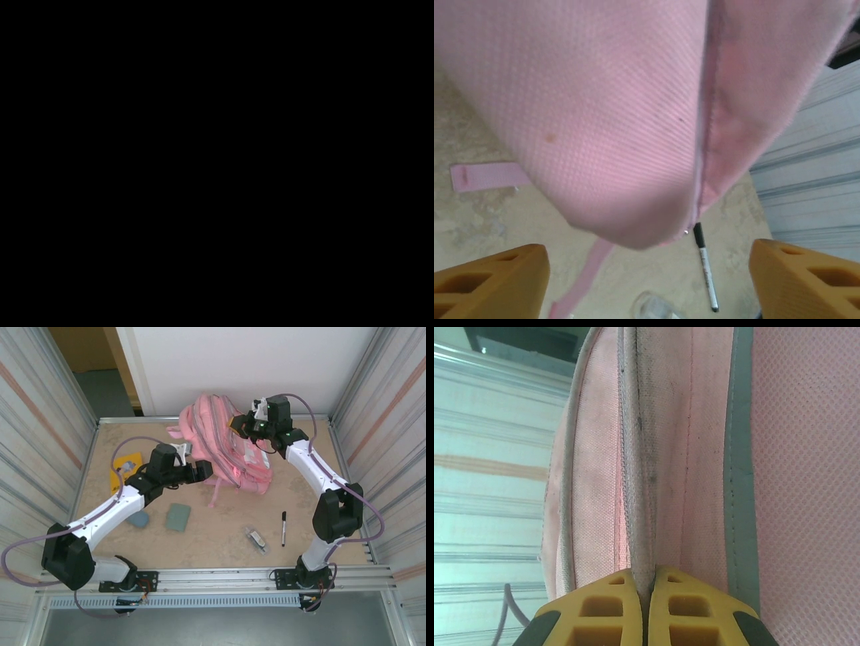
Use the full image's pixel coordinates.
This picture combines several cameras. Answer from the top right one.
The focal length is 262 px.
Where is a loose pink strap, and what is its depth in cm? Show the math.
Position in the image: (490, 175)
Opposite edges: (488, 162), (491, 188)
Apparent span = √((491 − 488)² + (188 − 162)²) = 26 px
True span ≈ 2.7 cm
Distance from the camera = focal length × true span / apparent span = 262 × 2.7 / 26 = 27.2 cm
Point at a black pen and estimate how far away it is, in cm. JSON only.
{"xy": [706, 266], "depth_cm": 43.5}
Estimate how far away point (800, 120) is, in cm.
62.8
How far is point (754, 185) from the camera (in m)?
0.66
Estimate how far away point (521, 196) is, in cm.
27.6
